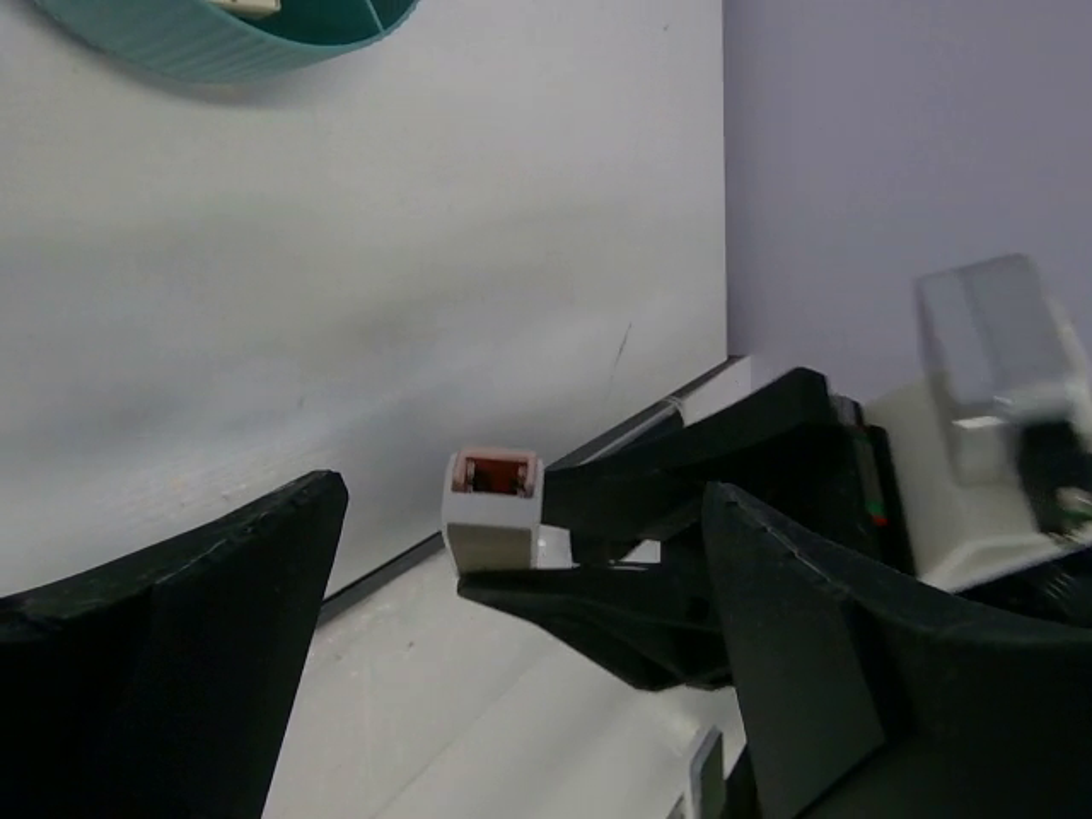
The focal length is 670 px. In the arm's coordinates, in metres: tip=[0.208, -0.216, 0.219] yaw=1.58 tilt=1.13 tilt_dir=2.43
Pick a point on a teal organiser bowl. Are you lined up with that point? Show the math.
Teal organiser bowl: pixel (188, 41)
Going straight down, the gripper lands at: (115, 415)
Gap right in the image ≈ -0.001 m
Gap up in the image ≈ 0.125 m
Image right, in the arm's axes = (cos(yaw), sin(yaw)) = (cos(1.58), sin(1.58)) = (-0.009, 1.000)
Image up, in the arm's axes = (-sin(yaw), cos(yaw)) = (-1.000, -0.009)
Move = gap right × image right + gap up × image up = -0.001 × (-0.009, 1.000) + 0.125 × (-1.000, -0.009) = (-0.125, -0.002) m
New position = tip + move = (0.208, -0.216) + (-0.125, -0.002) = (0.083, -0.218) m
Length of the move = √((-0.125)² + (-0.002)²) = 0.125 m
Lined up (within 0.02 m)? 0.125 ≥ 0.02, so no
